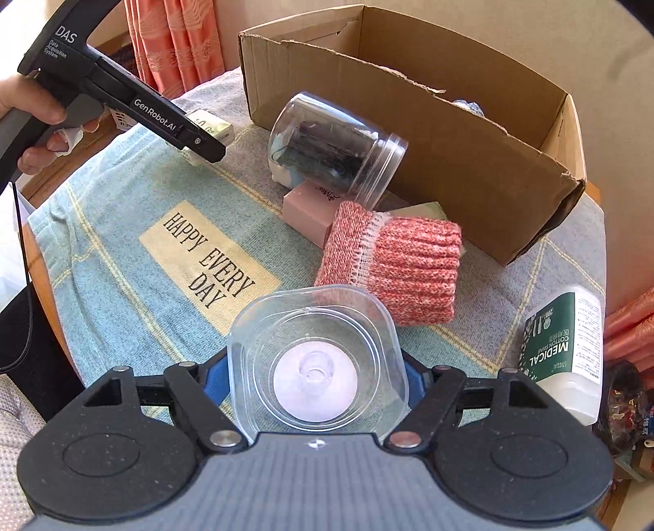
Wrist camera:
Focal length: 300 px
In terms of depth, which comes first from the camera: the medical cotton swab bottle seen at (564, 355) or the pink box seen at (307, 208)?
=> Pretty sure it's the medical cotton swab bottle.
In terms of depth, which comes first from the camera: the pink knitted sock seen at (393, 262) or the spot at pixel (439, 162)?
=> Pretty sure it's the pink knitted sock seen at (393, 262).
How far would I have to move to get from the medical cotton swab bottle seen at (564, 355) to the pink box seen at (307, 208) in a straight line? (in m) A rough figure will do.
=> Approximately 0.18 m.
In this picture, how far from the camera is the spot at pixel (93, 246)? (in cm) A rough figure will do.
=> Close to 21 cm.
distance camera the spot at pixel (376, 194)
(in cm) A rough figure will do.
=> Close to 17 cm.
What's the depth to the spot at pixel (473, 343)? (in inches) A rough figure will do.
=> Roughly 7 in from the viewpoint.
